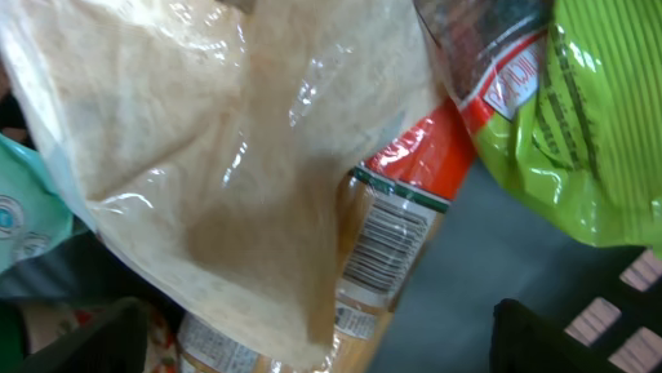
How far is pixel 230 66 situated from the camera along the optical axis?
4.87 inches

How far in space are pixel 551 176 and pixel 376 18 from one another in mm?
71

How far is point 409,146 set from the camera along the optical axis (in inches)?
6.26

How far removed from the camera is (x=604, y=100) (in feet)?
0.374

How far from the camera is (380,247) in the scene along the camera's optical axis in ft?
0.546

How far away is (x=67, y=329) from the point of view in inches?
5.83

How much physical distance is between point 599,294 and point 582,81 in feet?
0.352

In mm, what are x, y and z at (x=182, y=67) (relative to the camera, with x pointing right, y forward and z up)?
(-44, 120, 35)

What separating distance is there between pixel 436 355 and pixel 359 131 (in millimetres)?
122

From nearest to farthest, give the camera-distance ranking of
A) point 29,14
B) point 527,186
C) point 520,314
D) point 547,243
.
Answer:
point 520,314 < point 29,14 < point 527,186 < point 547,243

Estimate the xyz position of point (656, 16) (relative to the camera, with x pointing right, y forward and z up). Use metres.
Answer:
(0.080, 0.104, 0.042)

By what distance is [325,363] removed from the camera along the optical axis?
17.0 cm

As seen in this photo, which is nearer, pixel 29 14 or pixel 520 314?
pixel 520 314

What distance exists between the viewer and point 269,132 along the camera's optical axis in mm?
126

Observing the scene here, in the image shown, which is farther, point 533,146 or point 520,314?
point 533,146

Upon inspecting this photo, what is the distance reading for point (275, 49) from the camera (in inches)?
4.89

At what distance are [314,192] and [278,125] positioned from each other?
1.01 inches

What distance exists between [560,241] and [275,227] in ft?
0.453

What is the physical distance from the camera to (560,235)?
0.637 feet

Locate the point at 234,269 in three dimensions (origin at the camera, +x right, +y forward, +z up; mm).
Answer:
(-29, 122, -24)

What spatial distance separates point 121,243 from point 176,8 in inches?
2.69

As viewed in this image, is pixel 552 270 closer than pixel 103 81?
No

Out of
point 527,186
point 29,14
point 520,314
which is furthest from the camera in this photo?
point 527,186
